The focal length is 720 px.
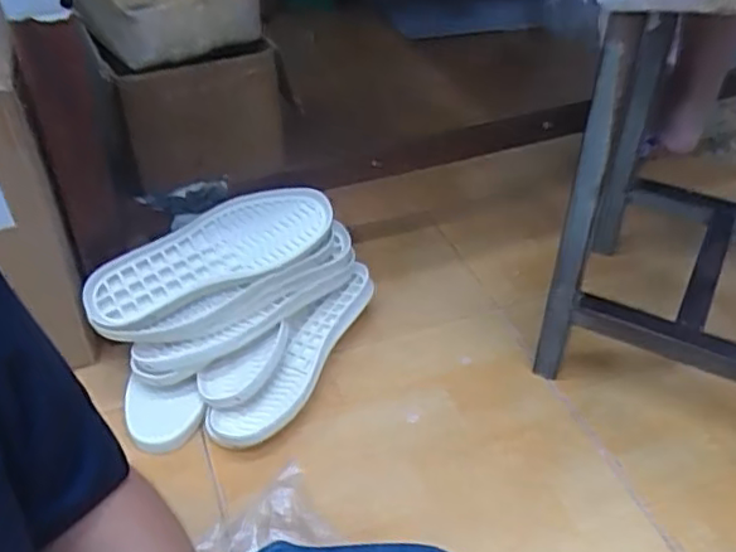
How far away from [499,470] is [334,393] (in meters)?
0.207

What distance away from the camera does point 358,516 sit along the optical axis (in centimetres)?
72.9

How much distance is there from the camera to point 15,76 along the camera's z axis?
68.8cm

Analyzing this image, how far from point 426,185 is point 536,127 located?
0.928 feet

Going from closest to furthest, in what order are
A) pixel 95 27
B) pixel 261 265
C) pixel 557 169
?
pixel 261 265
pixel 95 27
pixel 557 169

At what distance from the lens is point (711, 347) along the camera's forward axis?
0.756 metres

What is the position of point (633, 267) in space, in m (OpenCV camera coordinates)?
(0.381, -0.012, 1.038)

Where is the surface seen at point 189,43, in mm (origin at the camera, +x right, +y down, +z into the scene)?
(-236, -308, 959)

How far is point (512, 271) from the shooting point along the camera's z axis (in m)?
1.055

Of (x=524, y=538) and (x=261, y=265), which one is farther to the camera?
(x=261, y=265)

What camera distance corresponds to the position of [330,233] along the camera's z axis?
87.2 centimetres

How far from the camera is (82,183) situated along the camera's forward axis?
772 millimetres

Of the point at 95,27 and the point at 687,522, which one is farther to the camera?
the point at 95,27

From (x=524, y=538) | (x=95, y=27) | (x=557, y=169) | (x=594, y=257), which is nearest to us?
(x=524, y=538)

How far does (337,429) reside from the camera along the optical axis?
810mm

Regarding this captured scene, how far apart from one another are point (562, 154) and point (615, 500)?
649mm

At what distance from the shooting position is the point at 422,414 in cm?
83.4

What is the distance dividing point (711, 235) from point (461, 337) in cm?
34.8

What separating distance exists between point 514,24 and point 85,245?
1388 millimetres

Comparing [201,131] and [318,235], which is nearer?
[318,235]

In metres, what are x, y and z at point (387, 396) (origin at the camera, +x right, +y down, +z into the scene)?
(0.023, 0.142, 0.852)

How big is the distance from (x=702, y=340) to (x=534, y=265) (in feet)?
1.102

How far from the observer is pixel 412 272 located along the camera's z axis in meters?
1.052
